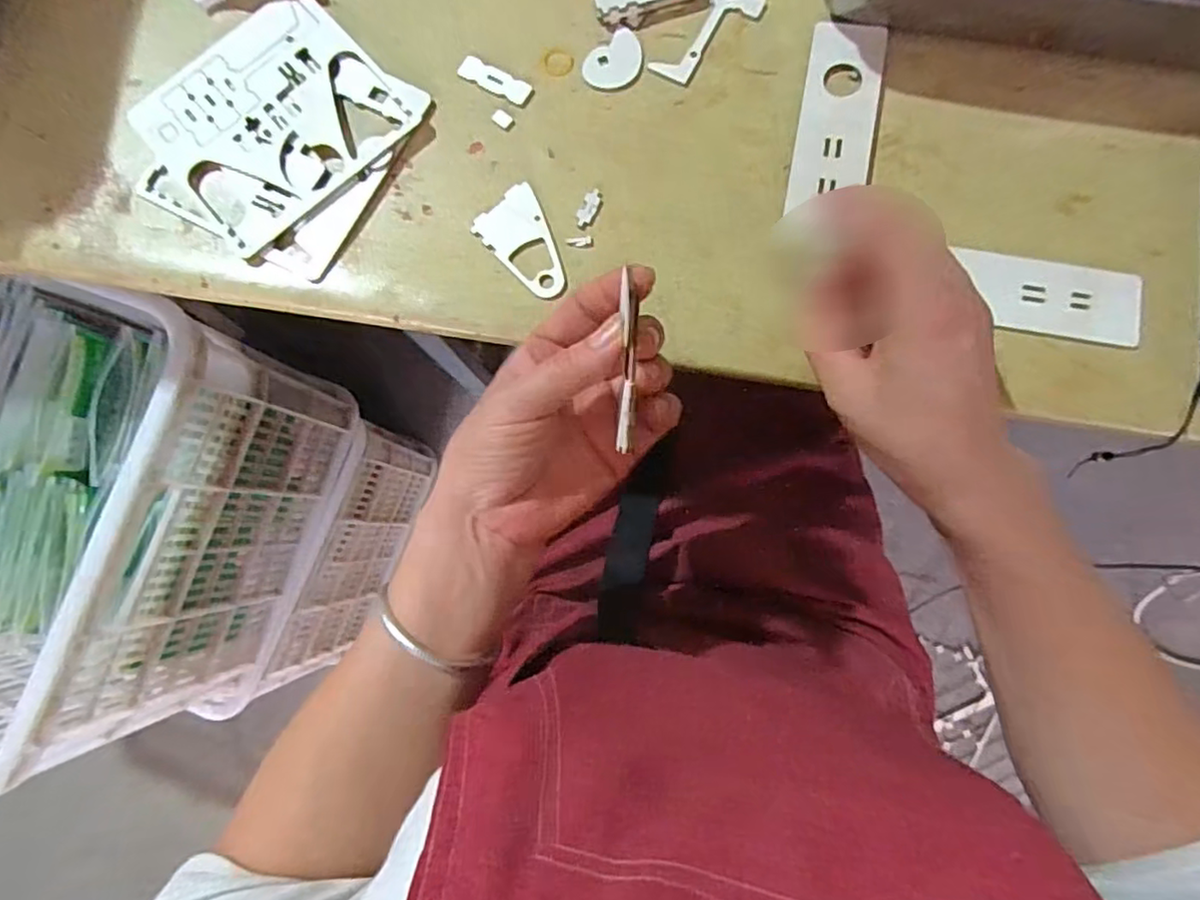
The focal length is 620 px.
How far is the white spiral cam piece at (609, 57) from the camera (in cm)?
39.7
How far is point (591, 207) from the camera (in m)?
0.38
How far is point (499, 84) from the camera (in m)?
0.40
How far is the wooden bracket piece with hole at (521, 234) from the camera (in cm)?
38.1
